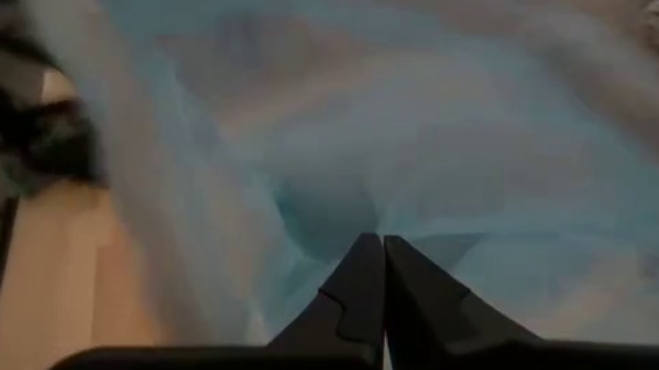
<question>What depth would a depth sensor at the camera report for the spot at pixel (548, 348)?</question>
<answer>3.6 centimetres</answer>
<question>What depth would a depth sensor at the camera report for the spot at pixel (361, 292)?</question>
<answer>7.2 centimetres</answer>
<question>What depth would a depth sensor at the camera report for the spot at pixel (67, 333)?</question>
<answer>51.8 centimetres</answer>
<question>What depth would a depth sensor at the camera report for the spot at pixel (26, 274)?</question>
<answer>57.0 centimetres</answer>
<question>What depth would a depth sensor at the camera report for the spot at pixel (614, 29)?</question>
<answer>197.6 centimetres</answer>
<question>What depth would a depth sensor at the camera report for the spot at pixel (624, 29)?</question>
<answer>197.1 centimetres</answer>
